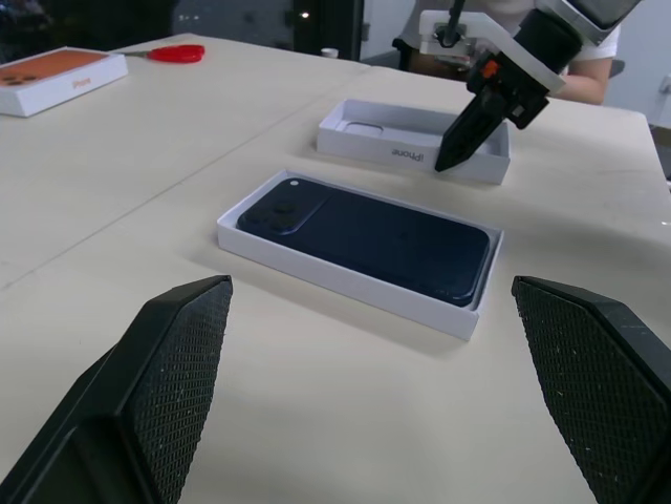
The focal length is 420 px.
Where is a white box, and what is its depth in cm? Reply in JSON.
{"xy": [345, 284], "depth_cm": 24.6}
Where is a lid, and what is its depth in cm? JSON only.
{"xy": [398, 155], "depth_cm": 39.0}
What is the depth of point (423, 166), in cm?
38.9
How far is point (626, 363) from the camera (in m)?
0.064
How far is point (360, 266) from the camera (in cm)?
24.4
